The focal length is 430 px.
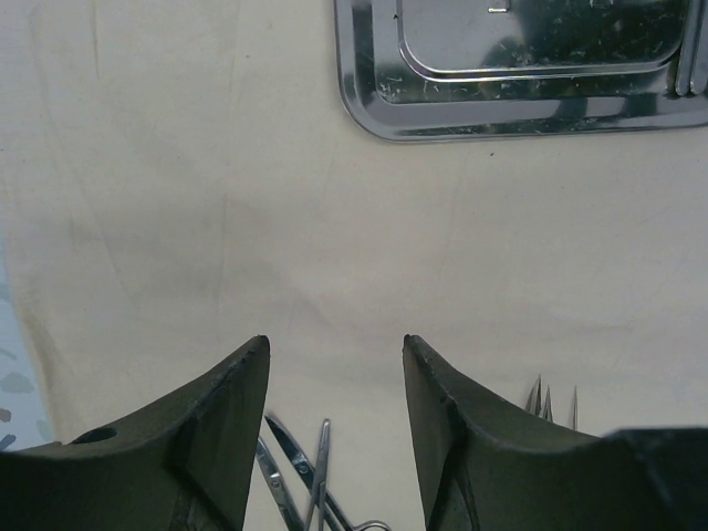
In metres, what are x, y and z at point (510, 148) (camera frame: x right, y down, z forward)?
(0.089, -0.072, 0.256)

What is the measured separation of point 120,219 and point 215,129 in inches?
3.03

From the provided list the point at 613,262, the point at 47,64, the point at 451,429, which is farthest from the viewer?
the point at 613,262

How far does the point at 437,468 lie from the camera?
0.299 feet

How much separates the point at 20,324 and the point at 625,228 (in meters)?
0.380

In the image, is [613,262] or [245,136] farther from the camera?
[613,262]

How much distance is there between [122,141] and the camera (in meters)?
0.242

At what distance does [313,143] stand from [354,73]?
0.045 m

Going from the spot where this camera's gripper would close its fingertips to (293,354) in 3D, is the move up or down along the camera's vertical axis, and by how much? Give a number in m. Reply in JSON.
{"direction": "down", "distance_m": 0.030}

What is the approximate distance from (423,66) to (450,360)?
0.179 meters

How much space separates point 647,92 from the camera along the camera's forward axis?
25.3 centimetres

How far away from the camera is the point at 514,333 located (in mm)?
278

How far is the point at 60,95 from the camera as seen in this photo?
23.6 cm

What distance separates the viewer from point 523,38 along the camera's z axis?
0.244 metres

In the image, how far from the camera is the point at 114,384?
0.270 meters

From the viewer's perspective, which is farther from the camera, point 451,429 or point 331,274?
point 331,274

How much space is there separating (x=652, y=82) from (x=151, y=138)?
0.294 meters

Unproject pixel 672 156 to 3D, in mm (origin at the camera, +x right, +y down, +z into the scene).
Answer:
(191, -69, 262)

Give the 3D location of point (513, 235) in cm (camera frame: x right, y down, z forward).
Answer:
(9.4, -2.1, 26.6)

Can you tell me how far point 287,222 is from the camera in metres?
0.257

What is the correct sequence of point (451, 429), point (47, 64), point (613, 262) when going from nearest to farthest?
point (451, 429) < point (47, 64) < point (613, 262)

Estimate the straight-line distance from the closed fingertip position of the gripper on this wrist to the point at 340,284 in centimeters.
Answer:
11.8

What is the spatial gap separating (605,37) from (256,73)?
0.662 ft

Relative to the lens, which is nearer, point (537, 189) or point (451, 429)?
point (451, 429)

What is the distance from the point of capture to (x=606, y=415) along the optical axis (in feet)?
0.960

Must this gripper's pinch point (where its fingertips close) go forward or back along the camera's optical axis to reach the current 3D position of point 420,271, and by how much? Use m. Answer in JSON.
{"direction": "forward", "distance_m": 0.119}

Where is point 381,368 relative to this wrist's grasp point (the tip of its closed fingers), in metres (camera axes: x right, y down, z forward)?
(0.021, 0.040, 0.129)
